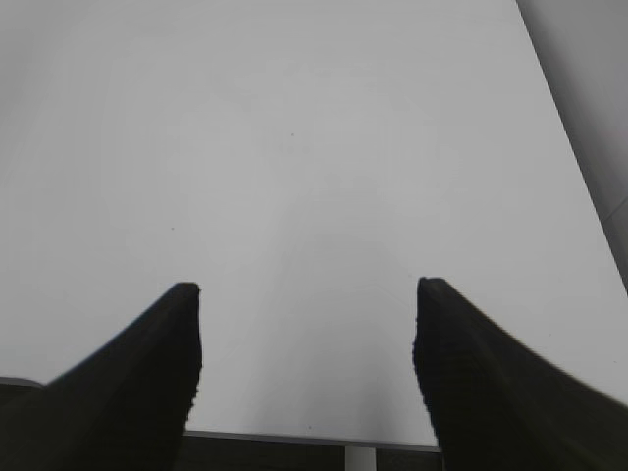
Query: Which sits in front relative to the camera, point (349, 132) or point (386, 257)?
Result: Point (386, 257) is closest.
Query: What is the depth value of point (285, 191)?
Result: Estimated at 423 mm.
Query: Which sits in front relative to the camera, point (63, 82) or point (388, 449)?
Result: Point (388, 449) is nearer the lens.
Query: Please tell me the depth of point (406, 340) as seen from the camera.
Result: About 352 mm.
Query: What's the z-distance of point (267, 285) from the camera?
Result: 369 mm from the camera.
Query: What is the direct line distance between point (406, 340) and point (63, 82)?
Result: Roughly 408 mm.
